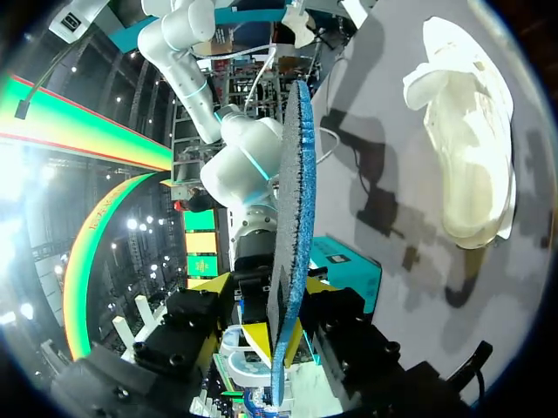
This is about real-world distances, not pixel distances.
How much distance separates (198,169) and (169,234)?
186.80 inches

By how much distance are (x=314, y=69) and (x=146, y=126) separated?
4.939 metres

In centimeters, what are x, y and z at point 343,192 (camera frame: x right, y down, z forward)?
(22.5, -5.0, 56.2)

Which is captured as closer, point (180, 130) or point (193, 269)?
point (180, 130)

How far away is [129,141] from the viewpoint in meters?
3.366

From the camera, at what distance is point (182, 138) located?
2120mm

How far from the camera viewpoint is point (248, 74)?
2.145 meters

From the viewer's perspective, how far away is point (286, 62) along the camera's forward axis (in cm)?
223.8

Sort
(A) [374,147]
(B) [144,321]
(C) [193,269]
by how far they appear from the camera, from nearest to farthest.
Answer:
(A) [374,147] < (B) [144,321] < (C) [193,269]

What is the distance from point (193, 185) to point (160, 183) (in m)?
4.167

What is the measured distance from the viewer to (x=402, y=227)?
11.59 inches

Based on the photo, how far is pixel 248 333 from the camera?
0.114 metres

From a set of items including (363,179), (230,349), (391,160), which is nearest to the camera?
(391,160)

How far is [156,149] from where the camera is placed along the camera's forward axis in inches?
170.84

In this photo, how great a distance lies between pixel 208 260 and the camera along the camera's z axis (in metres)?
6.298

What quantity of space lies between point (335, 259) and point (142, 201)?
5912mm

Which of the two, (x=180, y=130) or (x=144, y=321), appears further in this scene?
(x=144, y=321)

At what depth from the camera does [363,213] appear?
0.448 metres

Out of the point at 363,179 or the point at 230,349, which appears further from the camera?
the point at 230,349

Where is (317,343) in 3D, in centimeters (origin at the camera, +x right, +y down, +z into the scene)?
(2.0, 5.9, 6.3)

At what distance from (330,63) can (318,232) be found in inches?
84.68

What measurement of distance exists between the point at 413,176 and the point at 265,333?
329 millimetres

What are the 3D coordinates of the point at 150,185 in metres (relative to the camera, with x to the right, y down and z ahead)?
(-3.891, -0.744, 4.902)
